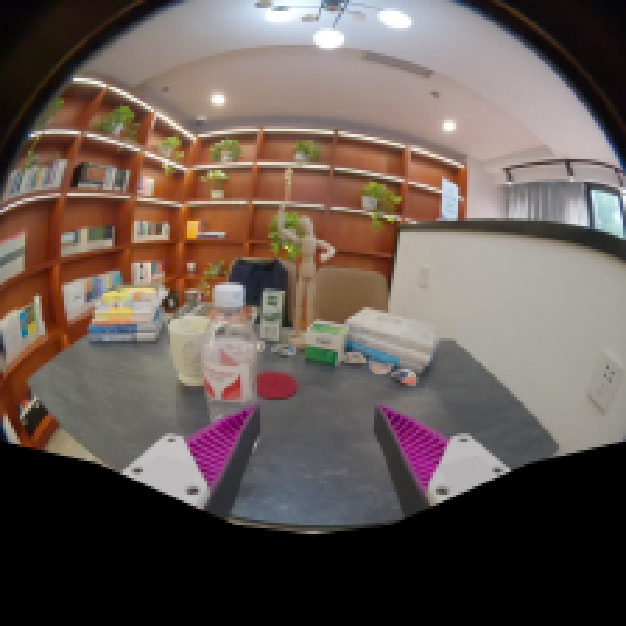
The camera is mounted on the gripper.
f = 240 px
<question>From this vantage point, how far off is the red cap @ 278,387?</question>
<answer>Its depth is about 440 mm.</answer>
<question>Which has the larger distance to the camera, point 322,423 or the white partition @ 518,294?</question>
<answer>The white partition @ 518,294 is the more distant one.</answer>
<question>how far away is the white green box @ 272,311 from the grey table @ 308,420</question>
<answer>Just about 321 mm.</answer>
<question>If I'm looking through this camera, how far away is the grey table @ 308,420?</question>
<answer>Somewhere near 360 mm.</answer>
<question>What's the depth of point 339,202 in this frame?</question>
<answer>Its depth is about 2383 mm.</answer>
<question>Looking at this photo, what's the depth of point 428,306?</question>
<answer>966 mm or so.</answer>
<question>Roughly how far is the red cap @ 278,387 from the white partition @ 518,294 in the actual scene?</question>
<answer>About 586 mm, straight-line.</answer>
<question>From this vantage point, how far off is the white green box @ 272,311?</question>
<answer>I'd say 613 mm.</answer>
